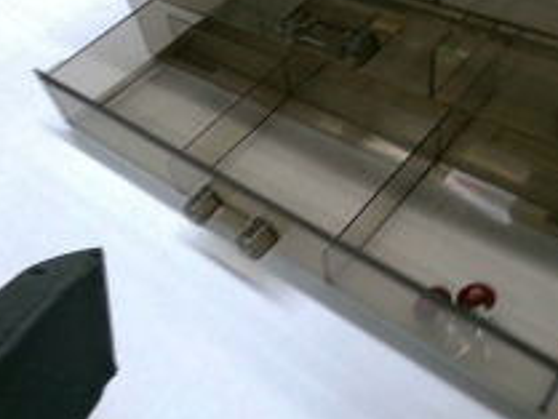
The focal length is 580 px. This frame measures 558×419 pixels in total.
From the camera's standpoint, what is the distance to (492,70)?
161mm

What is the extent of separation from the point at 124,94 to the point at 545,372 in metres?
0.22

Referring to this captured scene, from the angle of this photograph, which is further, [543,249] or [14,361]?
[543,249]

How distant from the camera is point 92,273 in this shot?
3.49 inches

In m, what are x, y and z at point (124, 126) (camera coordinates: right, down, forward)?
(-0.055, -0.030, 0.214)

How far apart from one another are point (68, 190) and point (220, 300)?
9.1cm

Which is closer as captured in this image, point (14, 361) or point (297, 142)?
point (14, 361)

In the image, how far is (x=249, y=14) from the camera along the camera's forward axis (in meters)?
0.22

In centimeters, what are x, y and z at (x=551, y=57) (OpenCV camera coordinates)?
(7.0, -3.9, 14.6)

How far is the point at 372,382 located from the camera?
168 mm

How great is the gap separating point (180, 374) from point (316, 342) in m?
0.04

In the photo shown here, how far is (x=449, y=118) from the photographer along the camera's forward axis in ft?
0.65

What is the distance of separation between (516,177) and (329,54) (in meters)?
0.08

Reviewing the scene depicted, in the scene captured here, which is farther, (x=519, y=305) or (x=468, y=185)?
(x=468, y=185)

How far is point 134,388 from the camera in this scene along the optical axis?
18.2cm

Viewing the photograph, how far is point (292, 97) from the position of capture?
0.818 ft

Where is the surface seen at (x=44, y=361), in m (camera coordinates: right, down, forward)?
(-0.030, 0.020, 0.075)

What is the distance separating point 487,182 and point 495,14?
0.07m

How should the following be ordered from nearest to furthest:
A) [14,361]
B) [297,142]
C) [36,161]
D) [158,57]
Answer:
1. [14,361]
2. [297,142]
3. [36,161]
4. [158,57]

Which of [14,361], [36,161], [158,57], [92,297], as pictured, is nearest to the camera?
[14,361]

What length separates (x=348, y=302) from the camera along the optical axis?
0.19 meters

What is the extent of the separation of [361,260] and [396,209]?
0.06m

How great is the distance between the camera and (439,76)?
0.17 m
